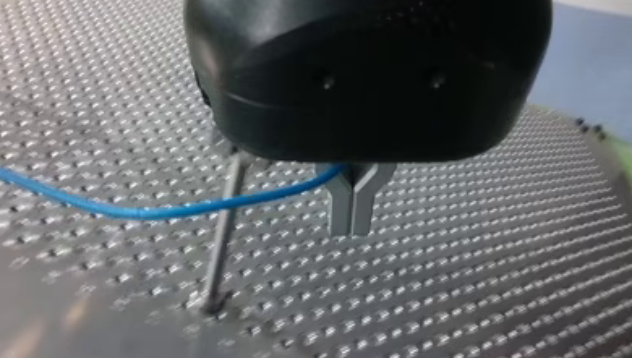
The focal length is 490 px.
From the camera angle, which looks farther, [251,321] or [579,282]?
[579,282]

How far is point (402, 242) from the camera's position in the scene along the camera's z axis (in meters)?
0.386

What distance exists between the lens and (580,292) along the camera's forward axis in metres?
0.401

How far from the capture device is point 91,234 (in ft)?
0.977

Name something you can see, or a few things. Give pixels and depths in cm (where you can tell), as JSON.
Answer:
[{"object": "blue cable", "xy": [127, 211]}, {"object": "post", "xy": [224, 230], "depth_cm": 25.2}]

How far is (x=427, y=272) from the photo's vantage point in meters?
0.362

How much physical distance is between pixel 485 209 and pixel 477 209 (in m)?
0.010

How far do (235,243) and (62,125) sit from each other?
173 mm

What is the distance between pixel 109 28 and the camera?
55.9 cm

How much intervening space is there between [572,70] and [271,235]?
94.5 cm

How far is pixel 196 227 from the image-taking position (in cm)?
32.9

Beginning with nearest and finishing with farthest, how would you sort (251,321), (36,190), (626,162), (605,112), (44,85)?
(251,321), (36,190), (44,85), (626,162), (605,112)

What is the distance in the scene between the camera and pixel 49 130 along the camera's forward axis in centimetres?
37.0

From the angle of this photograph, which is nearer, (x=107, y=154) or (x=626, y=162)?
(x=107, y=154)

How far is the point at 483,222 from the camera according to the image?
450mm

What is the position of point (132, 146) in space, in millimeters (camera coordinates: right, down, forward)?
(-143, -25, 384)

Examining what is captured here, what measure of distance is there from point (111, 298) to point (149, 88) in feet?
0.856

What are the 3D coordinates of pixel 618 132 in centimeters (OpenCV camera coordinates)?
(57.0, -8.8, 94.2)
